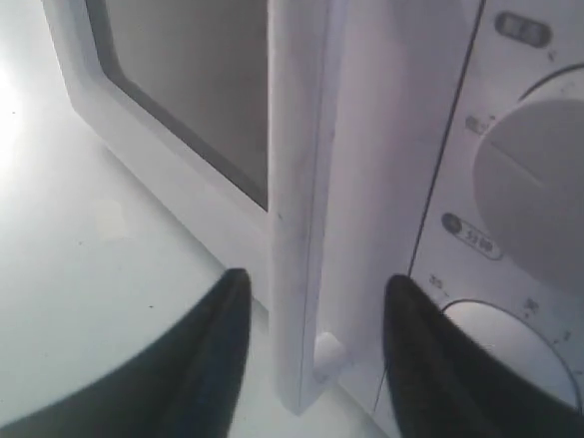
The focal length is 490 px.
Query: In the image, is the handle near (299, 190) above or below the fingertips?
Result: above
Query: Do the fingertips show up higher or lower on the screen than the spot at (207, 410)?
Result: higher
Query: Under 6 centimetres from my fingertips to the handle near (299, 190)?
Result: yep
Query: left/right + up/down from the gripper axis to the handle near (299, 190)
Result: left: 0.4 centimetres, up: 2.2 centimetres
